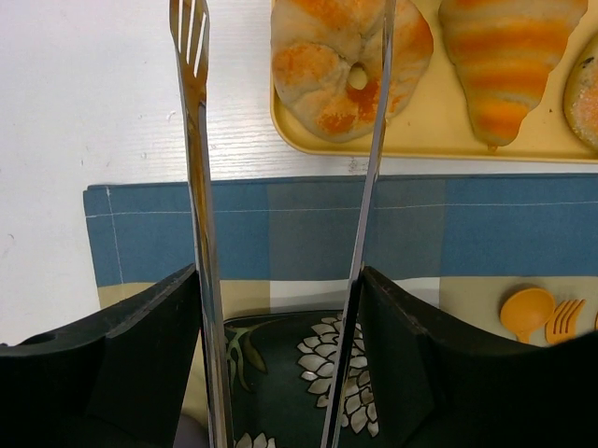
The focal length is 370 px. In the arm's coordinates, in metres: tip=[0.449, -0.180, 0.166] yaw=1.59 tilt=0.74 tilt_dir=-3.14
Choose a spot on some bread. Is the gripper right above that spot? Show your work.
Bread: at (322, 37)
Going straight down, the gripper lands at: (286, 226)
Gap right in the image ~ 0.023 m
Gap up in the image ~ 0.122 m
Image right, in the arm's axes = (cos(yaw), sin(yaw)) = (cos(1.59), sin(1.59)) = (-0.019, 1.000)
Image up, in the arm's axes = (-sin(yaw), cos(yaw)) = (-1.000, -0.019)
Move = gap right * image right + gap up * image up = 0.023 * (-0.019, 1.000) + 0.122 * (-1.000, -0.019) = (-0.122, 0.021) m
New position = tip + move = (0.449, -0.180) + (-0.122, 0.021) = (0.327, -0.159) m
Length of the move = sqrt((-0.122)**2 + 0.021**2) = 0.124 m
Lined up (within 0.02 m)? 0.124 >= 0.02, so no
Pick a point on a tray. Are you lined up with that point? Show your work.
Tray: at (433, 128)
Going straight down, the gripper lands at: (286, 226)
Gap right in the image ~ 0.109 m
Gap up in the image ~ 0.075 m
Image right, in the arm's axes = (cos(yaw), sin(yaw)) = (cos(1.59), sin(1.59)) = (-0.019, 1.000)
Image up, in the arm's axes = (-sin(yaw), cos(yaw)) = (-1.000, -0.019)
Move = gap right * image right + gap up * image up = 0.109 * (-0.019, 1.000) + 0.075 * (-1.000, -0.019) = (-0.077, 0.108) m
New position = tip + move = (0.449, -0.180) + (-0.077, 0.108) = (0.372, -0.072) m
Length of the move = sqrt((-0.077)**2 + 0.108**2) = 0.133 m
Lined up (within 0.02 m)? 0.133 >= 0.02, so no
